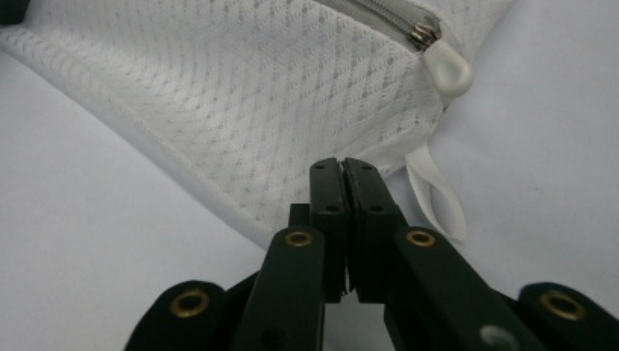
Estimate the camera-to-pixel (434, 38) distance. Close to 9.8 cm.
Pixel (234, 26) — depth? It's 11.2 cm away.
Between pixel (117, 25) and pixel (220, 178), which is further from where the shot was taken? Pixel (117, 25) is the more distant one.
